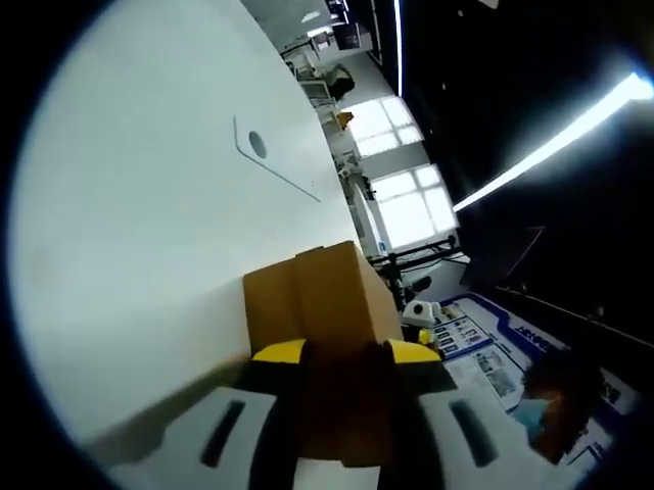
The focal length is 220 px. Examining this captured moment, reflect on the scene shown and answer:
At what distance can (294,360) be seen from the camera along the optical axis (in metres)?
0.09

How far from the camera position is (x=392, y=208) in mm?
5048

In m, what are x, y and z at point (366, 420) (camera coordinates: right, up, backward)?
(0.015, -0.099, -0.094)

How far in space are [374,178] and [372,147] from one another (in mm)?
853

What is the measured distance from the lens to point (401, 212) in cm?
502.2

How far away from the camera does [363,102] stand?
4941 mm

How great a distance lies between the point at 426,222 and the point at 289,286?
208.74 inches

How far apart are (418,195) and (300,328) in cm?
537.0

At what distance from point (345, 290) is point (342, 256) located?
0.02 m

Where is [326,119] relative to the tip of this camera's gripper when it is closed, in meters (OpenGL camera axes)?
(-0.337, 3.046, -4.206)

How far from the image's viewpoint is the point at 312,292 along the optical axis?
0.12 m

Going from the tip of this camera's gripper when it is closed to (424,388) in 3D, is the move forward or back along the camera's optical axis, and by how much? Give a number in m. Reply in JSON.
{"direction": "back", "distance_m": 0.055}

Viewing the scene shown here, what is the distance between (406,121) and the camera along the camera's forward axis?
190.47 inches

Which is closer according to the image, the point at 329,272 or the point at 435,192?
the point at 329,272

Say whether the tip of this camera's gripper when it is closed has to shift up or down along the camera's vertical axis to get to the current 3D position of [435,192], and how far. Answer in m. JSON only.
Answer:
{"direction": "up", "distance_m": 1.463}

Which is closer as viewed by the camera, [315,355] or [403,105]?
[315,355]

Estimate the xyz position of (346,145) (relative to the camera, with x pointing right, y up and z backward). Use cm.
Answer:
(14.4, 255.9, -487.2)

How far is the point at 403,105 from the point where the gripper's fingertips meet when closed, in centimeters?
641.9

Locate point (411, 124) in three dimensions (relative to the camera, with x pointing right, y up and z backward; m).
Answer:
(1.879, 3.343, -4.818)

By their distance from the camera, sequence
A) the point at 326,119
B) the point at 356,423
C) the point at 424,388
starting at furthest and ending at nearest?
the point at 326,119 → the point at 356,423 → the point at 424,388

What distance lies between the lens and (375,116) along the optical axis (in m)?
4.96

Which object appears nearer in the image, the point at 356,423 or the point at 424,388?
the point at 424,388

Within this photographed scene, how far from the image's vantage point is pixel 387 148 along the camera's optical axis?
4.98m

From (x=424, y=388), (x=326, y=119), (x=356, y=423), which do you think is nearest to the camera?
(x=424, y=388)

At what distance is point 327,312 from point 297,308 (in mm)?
19

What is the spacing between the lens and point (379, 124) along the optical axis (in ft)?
16.29

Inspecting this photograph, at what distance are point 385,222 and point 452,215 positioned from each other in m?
1.73
